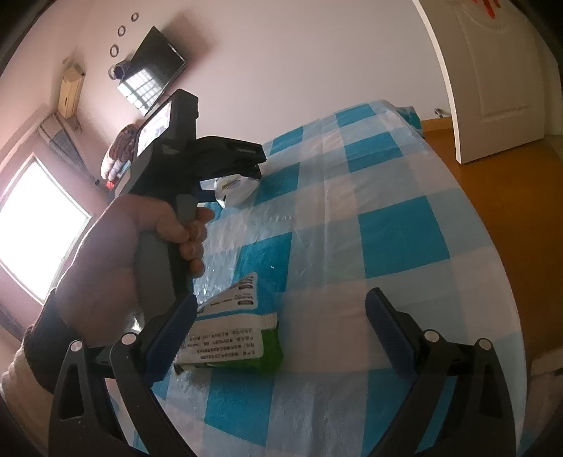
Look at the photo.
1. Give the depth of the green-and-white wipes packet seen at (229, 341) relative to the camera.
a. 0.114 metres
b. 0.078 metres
a. 0.114 metres
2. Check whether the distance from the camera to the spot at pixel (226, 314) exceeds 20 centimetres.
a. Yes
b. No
b. No
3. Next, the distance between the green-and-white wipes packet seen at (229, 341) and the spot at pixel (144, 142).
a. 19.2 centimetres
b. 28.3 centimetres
a. 19.2 centimetres
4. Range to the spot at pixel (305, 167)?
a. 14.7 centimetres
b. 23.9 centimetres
b. 23.9 centimetres
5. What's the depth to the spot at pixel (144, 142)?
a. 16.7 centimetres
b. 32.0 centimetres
a. 16.7 centimetres
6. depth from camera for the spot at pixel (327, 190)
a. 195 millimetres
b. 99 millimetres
a. 195 millimetres
